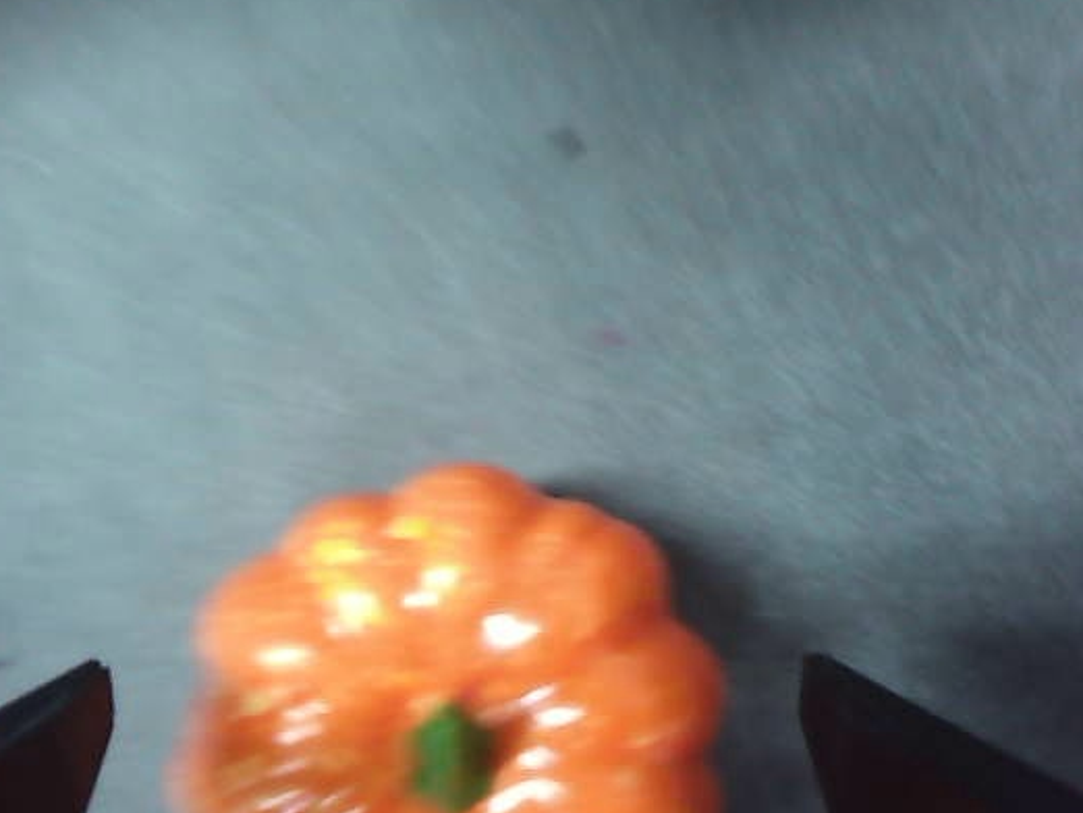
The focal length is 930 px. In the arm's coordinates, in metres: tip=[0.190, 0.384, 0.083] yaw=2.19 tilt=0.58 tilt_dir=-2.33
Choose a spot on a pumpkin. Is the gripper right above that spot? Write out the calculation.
Pumpkin: pixel (449, 716)
Going straight down, the gripper lands at: (466, 686)
Offset right in the image: about -0.002 m
Offset up in the image: about -0.005 m
Image right, in the arm's axes = (cos(yaw), sin(yaw)) = (cos(2.19), sin(2.19)) = (-0.580, 0.814)
Image up, in the arm's axes = (-sin(yaw), cos(yaw)) = (-0.814, -0.580)
Move = offset right * image right + offset up * image up = -0.002 * (-0.580, 0.814) + (-0.005) * (-0.814, -0.580) = (0.005, 0.001) m
New position = tip + move = (0.190, 0.384) + (0.005, 0.001) = (0.195, 0.385) m
Length of the move = sqrt(0.005^2 + 0.001^2) = 0.005 m
Lined up (within 0.02 m)? 0.005 < 0.02, so yes
